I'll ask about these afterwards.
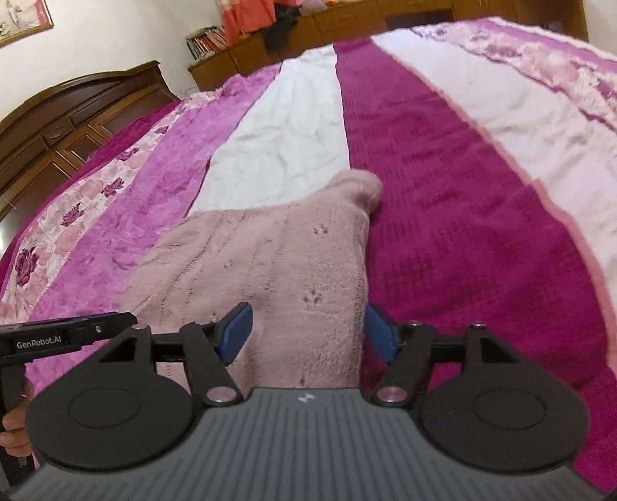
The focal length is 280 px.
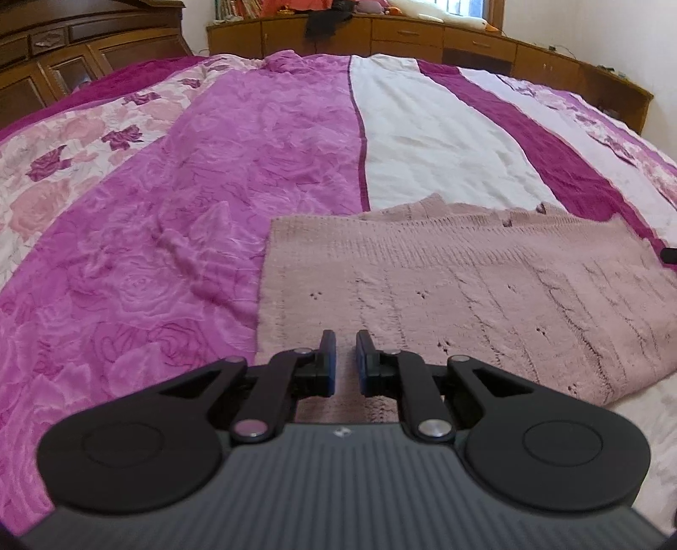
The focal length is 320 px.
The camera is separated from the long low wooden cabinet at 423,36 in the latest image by 180 centimetres.
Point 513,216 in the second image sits 32 centimetres from the camera.
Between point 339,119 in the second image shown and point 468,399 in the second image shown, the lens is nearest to point 468,399 in the second image shown.
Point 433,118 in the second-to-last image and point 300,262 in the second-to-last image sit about 34 centimetres from each other.
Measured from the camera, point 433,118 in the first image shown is 38 centimetres away.
